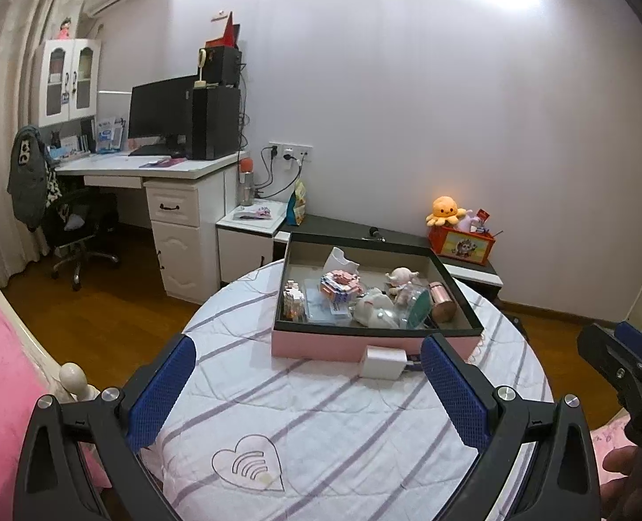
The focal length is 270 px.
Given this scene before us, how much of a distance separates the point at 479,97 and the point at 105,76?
259.9 centimetres

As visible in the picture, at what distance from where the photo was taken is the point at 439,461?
207 mm

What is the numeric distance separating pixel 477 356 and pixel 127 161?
170.1 centimetres

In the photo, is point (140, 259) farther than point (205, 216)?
Yes

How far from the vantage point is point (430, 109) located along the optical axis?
117.1 cm

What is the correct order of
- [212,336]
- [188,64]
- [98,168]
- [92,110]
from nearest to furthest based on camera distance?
[212,336] → [98,168] → [188,64] → [92,110]

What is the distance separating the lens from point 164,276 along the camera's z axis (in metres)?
1.28

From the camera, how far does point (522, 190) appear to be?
1252 millimetres

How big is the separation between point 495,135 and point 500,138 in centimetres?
4.0

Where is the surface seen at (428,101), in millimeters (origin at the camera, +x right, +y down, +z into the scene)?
(563, -811, 1151)

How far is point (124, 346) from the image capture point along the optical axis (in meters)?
1.00

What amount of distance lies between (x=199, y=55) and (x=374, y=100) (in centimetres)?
89.8

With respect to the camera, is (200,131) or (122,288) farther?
(122,288)

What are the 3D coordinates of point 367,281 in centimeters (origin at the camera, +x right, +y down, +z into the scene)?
(8.2, 3.8, 47.9)

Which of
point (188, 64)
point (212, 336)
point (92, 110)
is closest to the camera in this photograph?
point (212, 336)

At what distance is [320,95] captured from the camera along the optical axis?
4.036ft

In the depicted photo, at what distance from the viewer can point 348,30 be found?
102.5 cm

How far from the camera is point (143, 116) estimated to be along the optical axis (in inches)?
48.23

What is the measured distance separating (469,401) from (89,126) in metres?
2.60

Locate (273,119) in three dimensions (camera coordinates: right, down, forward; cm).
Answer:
(-25.0, -76.5, 132.7)

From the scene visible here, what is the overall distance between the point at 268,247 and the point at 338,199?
49.2 cm

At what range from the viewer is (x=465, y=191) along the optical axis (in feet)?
4.39

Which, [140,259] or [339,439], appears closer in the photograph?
[339,439]
